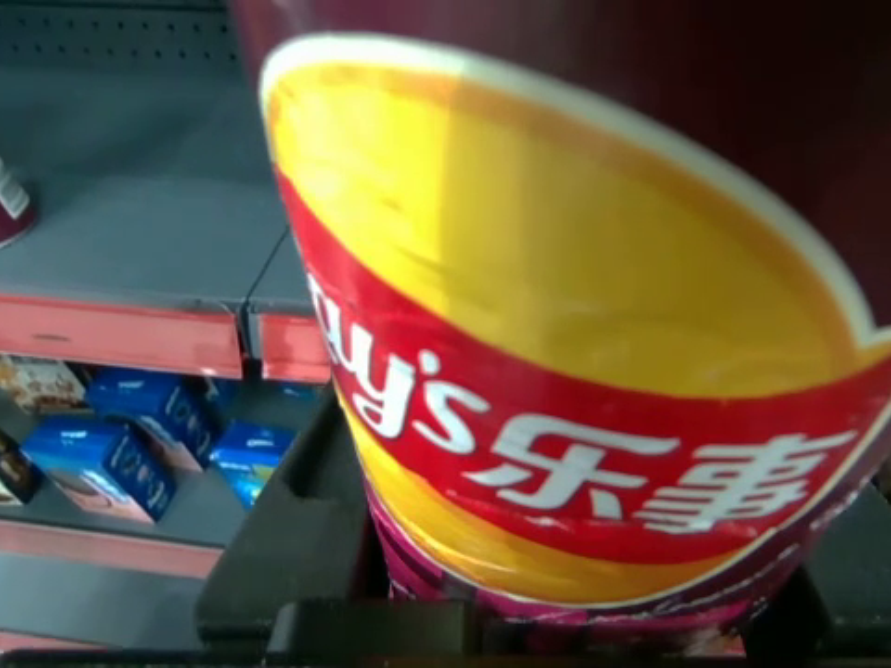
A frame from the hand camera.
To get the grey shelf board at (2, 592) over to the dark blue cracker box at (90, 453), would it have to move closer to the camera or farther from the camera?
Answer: closer
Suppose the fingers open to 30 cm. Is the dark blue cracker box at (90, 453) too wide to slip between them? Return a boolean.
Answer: False
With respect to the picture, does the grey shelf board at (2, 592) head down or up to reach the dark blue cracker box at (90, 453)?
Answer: up
